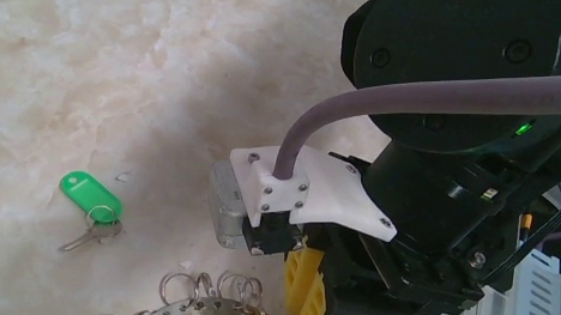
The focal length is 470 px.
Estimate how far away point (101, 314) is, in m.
0.278
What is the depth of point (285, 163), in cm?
17.6
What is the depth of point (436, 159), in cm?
20.0
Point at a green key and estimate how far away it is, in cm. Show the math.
Location: (101, 205)
Opposite edges: (83, 209), (103, 185)
Size in the image = √((103 - 83)² + (209 - 185)²) = 31 px
Physical size ≈ 2.1 cm
Distance from the camera = focal length × physical size / size in the image = 470 × 2.1 / 31 = 31.8 cm
